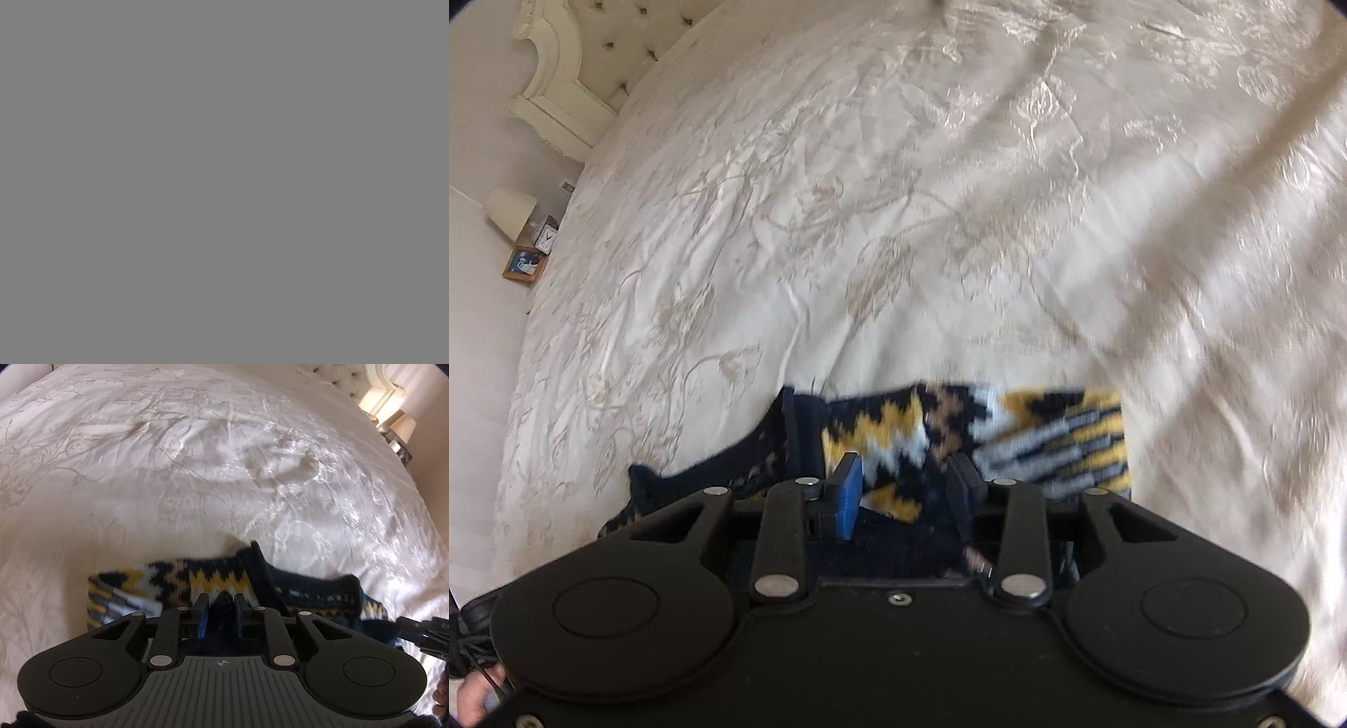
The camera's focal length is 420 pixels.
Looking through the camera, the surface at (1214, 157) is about 16 centimeters away.
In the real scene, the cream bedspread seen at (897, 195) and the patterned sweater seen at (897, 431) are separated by 15 centimeters, point to point.
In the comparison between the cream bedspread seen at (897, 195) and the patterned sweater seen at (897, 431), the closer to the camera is the patterned sweater.
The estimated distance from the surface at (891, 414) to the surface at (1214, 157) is 22 centimeters.
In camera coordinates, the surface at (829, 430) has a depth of 21 centimeters.
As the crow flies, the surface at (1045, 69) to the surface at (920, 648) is 34 centimeters.
